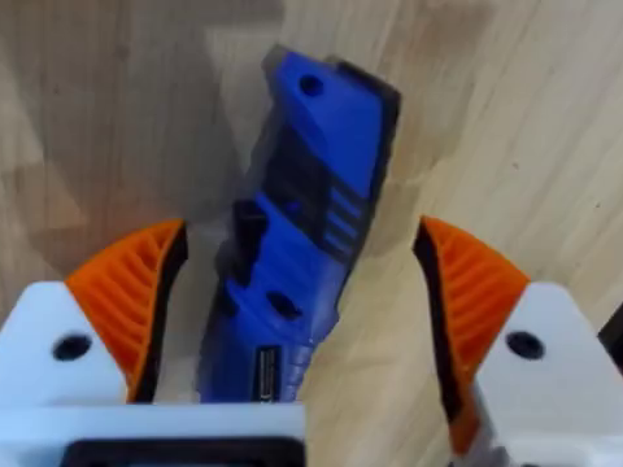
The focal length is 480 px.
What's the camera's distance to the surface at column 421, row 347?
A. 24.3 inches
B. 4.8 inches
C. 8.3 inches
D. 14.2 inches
D
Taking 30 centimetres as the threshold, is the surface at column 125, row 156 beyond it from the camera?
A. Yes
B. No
B
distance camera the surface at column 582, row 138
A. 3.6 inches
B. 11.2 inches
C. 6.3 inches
B
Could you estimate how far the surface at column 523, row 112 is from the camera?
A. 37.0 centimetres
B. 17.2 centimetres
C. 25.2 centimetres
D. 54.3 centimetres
C
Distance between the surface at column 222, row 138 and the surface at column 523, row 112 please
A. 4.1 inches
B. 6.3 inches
B
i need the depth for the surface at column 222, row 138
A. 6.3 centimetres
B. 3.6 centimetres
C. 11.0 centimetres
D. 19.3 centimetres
D
